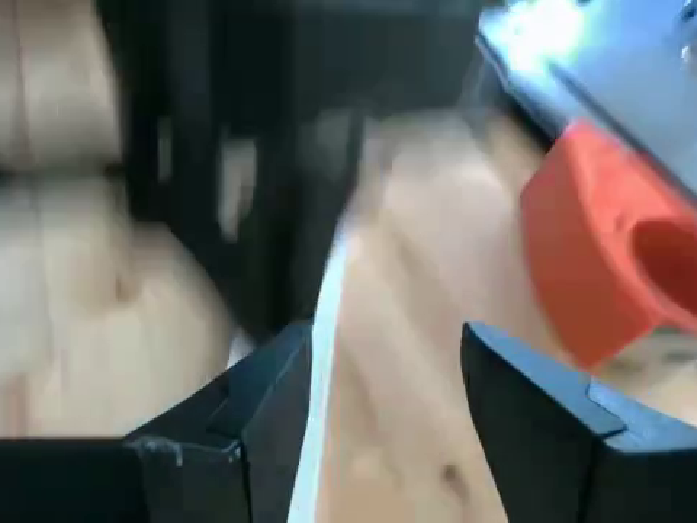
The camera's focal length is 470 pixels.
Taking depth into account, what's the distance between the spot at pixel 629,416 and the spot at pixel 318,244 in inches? A string stretched from the spot at pixel 629,416 to the spot at pixel 318,244 would measure 3.7 in.
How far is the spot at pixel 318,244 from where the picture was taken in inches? The distance between the lens and the spot at pixel 318,244 is 5.5 in.
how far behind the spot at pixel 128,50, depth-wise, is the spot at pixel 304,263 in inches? The difference in camera distance, the spot at pixel 304,263 minus the spot at pixel 128,50, is 1.1 in.
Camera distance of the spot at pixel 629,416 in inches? Measured from the camera, the spot at pixel 629,416 is 2.5 in away.
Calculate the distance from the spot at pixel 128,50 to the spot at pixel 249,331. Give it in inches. A straight line from the spot at pixel 128,50 to the spot at pixel 249,331 would be 3.2 in long.
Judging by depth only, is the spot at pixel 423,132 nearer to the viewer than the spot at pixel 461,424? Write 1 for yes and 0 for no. 0
